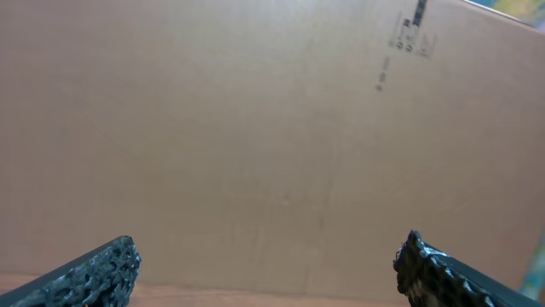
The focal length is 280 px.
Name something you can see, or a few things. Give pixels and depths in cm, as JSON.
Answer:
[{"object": "brown board", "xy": [255, 128], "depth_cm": 58.7}]

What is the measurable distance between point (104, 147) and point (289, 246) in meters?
0.45

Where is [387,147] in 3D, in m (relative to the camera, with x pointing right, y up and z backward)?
(0.271, 0.014, -0.653)

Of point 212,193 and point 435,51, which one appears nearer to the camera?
point 212,193

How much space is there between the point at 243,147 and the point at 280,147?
0.261 feet

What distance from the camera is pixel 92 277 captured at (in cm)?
7.3

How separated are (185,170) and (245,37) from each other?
0.977 feet

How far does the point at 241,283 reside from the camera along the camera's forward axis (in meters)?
0.63

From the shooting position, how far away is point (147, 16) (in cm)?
51.3

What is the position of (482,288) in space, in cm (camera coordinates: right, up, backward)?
(4.8, -3.1, -6.3)

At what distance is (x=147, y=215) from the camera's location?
570 mm

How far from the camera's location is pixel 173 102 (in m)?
0.55

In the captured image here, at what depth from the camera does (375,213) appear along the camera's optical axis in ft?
2.22

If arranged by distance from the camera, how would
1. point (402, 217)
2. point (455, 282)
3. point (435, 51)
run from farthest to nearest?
point (402, 217) > point (435, 51) > point (455, 282)

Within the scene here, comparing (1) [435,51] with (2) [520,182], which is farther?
(2) [520,182]

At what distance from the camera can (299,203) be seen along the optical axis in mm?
635

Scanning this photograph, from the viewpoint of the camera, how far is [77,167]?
1.740ft

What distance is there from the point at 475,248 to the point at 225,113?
0.76 meters
